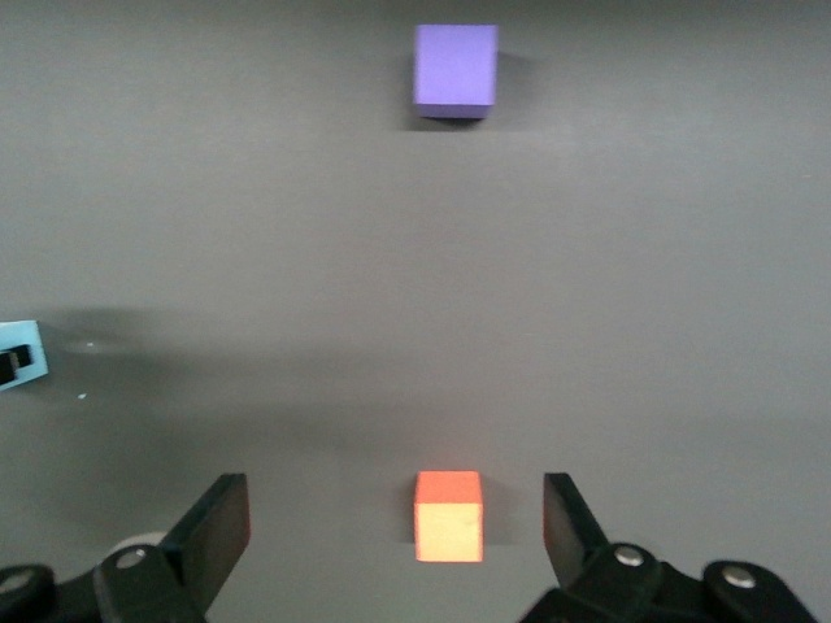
Comparing the orange block at x=449, y=514 with the purple block at x=457, y=66, the nearer to the camera is the purple block.
The estimated width of the orange block at x=449, y=514 is 6.6cm.
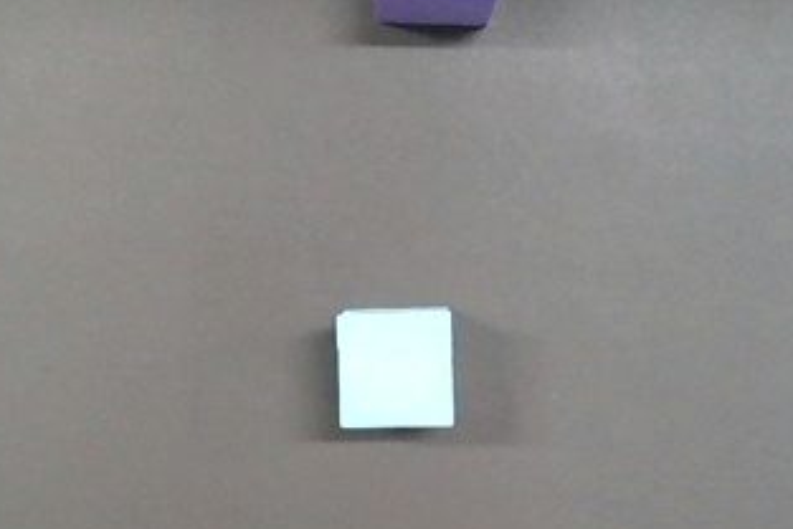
The estimated width of the blue block at x=396, y=365 is 6.0cm.
